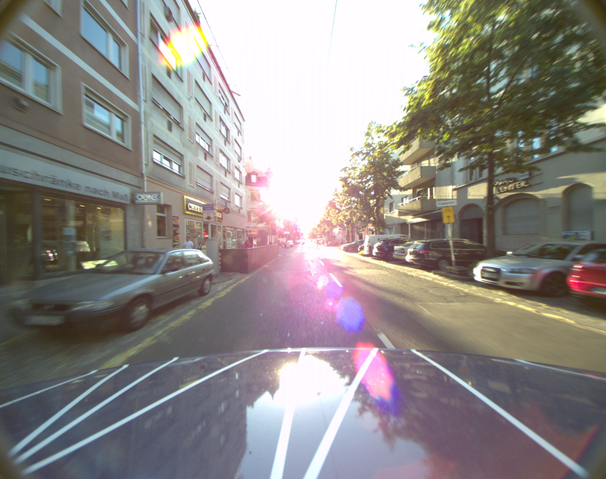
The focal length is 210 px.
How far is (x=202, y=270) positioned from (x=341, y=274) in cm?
624

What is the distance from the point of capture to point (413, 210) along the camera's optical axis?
2083 cm

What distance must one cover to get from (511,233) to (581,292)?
11.3 metres

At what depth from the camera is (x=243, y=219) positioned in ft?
81.9

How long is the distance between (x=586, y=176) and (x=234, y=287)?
15405 mm

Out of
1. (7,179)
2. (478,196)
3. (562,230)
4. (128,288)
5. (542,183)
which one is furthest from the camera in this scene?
(478,196)

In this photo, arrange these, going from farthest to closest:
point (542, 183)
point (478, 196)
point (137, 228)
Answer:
point (478, 196), point (542, 183), point (137, 228)

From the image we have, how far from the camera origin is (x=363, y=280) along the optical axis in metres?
8.65

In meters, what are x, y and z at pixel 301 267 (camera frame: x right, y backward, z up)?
(-0.18, -12.74, -1.54)

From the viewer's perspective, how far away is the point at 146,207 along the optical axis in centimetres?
863

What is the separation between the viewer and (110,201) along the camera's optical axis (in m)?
7.51

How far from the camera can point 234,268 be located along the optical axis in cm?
1026

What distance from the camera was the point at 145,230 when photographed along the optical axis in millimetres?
9411

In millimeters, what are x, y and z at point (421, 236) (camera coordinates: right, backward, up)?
(12017, -21767, 524)

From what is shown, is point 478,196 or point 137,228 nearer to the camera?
point 137,228

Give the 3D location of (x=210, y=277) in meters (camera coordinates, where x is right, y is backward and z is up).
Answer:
(-2.83, -6.43, -1.07)

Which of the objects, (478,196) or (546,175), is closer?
(546,175)

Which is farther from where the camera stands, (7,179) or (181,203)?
(181,203)

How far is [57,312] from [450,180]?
22.2 meters

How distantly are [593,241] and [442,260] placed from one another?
578 centimetres

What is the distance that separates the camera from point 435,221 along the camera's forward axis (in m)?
19.5

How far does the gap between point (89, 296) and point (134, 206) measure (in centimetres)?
652

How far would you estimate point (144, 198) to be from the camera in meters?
8.61
